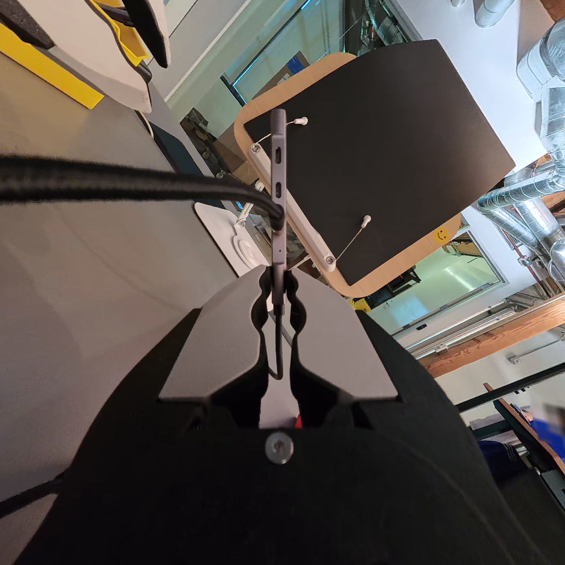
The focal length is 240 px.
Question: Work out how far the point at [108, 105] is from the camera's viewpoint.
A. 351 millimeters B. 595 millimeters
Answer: A

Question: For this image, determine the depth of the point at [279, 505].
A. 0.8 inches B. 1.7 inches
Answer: B

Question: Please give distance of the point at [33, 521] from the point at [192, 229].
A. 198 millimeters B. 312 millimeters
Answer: B

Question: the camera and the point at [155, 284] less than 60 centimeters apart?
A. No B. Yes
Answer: B

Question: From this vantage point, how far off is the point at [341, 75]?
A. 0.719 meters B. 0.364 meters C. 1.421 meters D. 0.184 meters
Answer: B

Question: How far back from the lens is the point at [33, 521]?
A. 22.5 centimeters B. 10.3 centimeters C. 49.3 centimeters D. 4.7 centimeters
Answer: B

